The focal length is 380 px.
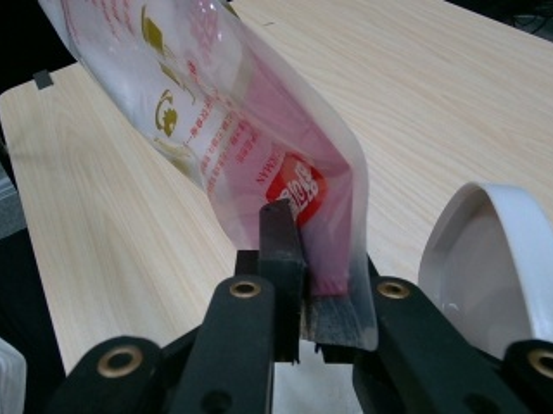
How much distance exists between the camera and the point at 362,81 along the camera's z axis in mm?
435

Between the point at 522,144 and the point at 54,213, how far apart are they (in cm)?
44.8

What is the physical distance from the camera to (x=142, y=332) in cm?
27.3

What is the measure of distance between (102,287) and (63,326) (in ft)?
0.129

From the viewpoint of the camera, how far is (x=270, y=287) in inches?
2.92

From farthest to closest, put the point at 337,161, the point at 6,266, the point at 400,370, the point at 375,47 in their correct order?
the point at 375,47, the point at 6,266, the point at 337,161, the point at 400,370

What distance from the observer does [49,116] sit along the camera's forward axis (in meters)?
0.451

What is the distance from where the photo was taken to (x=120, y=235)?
0.329 metres

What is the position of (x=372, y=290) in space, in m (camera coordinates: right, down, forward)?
(0.019, 0.016, 0.074)

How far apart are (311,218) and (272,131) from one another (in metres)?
0.031

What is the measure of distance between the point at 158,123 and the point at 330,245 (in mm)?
119

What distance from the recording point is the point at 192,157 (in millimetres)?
166

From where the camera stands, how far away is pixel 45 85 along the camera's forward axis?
49.6cm

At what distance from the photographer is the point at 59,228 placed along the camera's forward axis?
34.0 cm

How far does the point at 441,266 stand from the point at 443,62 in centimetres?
37.6

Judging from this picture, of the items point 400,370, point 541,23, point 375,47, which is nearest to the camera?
point 400,370

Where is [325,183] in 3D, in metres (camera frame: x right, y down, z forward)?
(0.011, -0.005, 0.088)

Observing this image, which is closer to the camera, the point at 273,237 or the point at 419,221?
the point at 273,237

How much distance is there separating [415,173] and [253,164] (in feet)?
0.827

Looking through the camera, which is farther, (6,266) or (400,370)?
(6,266)

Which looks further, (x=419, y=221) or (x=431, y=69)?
(x=431, y=69)

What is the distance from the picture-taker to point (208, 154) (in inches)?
6.26

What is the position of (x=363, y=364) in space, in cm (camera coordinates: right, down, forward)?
(1.6, 3.0, 7.1)
